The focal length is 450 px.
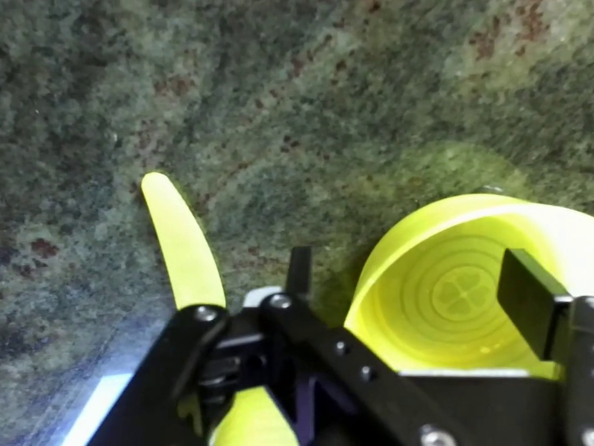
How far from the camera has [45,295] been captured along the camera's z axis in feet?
0.71

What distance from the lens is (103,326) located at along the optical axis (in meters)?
0.22

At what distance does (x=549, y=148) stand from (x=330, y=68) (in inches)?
3.81

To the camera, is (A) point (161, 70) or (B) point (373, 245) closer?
(A) point (161, 70)

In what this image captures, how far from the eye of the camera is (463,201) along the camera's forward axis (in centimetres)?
17.7

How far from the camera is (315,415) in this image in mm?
101

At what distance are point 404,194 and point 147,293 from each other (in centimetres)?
12.6

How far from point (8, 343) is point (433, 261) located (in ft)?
0.67

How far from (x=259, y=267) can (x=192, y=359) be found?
4.33 inches

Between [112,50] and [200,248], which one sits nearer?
[112,50]

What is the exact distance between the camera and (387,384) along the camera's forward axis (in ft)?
0.27

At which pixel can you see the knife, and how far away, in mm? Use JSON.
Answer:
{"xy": [185, 253], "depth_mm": 203}

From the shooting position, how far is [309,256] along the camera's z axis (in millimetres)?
154

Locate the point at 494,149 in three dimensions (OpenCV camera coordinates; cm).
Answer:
(8.2, -3.0, 18.4)

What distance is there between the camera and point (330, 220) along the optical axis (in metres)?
0.20

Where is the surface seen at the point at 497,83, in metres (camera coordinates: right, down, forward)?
(0.079, -0.055, 0.174)

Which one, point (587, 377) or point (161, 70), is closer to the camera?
point (587, 377)

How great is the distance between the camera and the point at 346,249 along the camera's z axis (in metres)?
0.20
